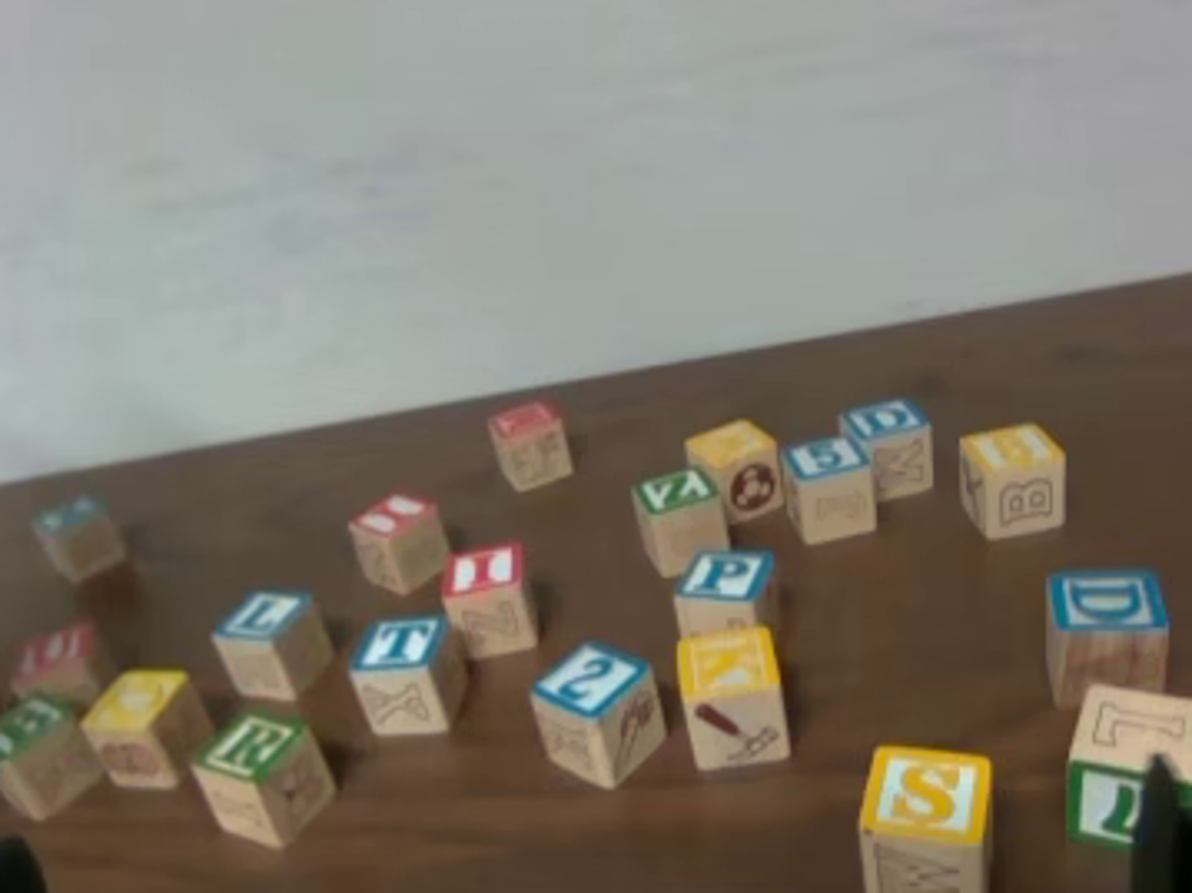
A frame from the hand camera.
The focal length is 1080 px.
Question: If you scatter-plot the objects' pixel coordinates on matplotlib's default y-up axes without inverting them, which of the red-faced cube at (489, 602) or the block at (931, 788) is plotted lower?
Answer: the red-faced cube

Question: After rotating the image 360 degrees, does the red-faced cube at (489, 602) appear to the left of the block at (931, 788)?
Answer: yes

Question: Compared with the block at (931, 788), which side edge of the frame is the red-faced cube at (489, 602) farther from, right or left?
Answer: right

Question: If a depth map placed the red-faced cube at (489, 602) at the distance where the block at (931, 788) really is, would the mapped distance for the red-faced cube at (489, 602) be too high or too low?
Answer: too low

